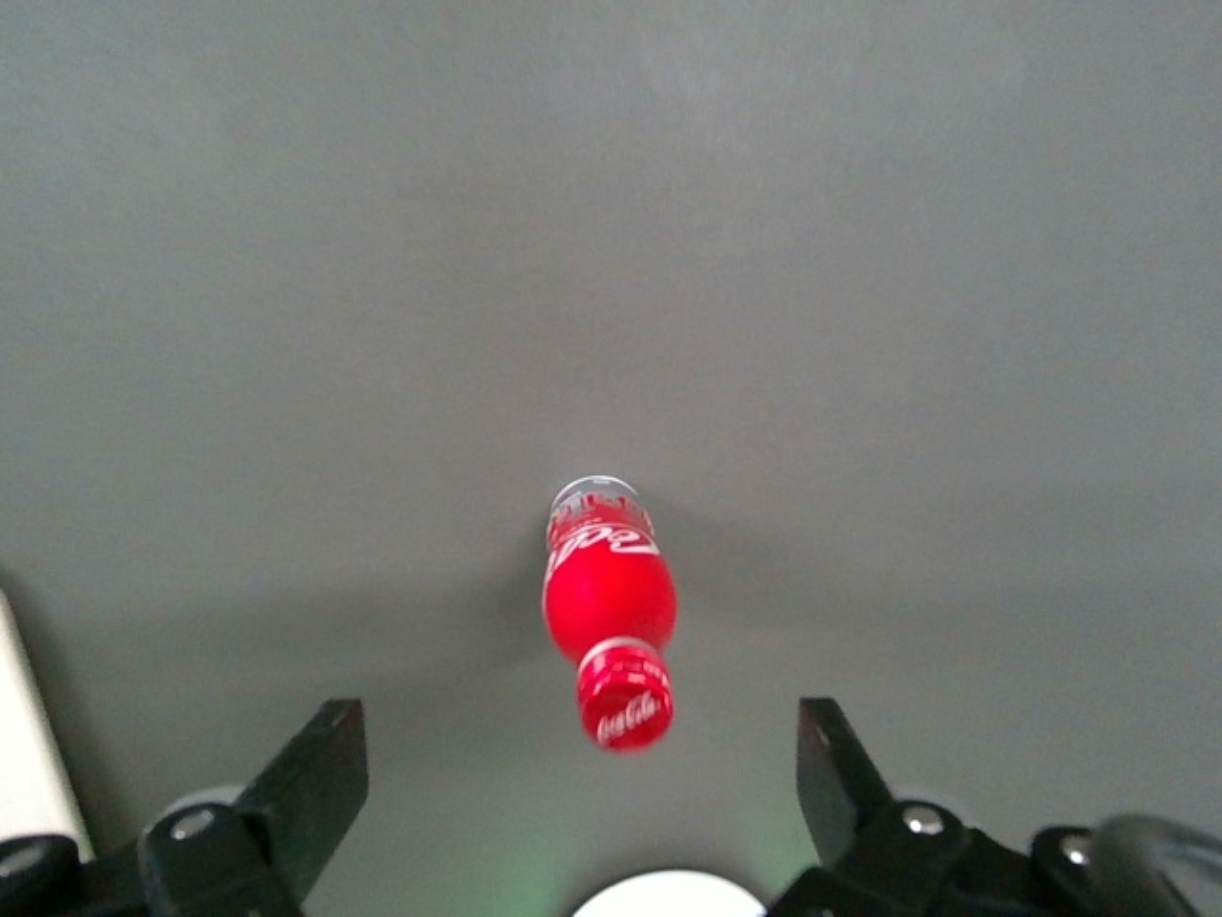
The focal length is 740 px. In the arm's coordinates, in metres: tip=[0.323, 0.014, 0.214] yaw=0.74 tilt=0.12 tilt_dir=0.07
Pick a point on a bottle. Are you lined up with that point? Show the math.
Bottle: at (608, 591)
Where the gripper would land: (561, 475)
Error right in the image ≈ 0.014 m
Error up in the image ≈ -0.009 m
Image right, in the arm's axes = (cos(yaw), sin(yaw)) = (cos(0.74), sin(0.74)) = (0.738, 0.674)
Image up, in the arm's axes = (-sin(yaw), cos(yaw)) = (-0.674, 0.738)
Move = error right * image right + error up * image up = 0.014 * (0.738, 0.674) + (-0.009) * (-0.674, 0.738) = (0.016, 0.003) m
Goal = tip + move = (0.323, 0.014) + (0.016, 0.003) = (0.339, 0.017) m
Distance to move = sqrt(0.016^2 + 0.003^2) = 0.016 m
Lined up (within 0.02 m)? 0.016 < 0.02, so yes
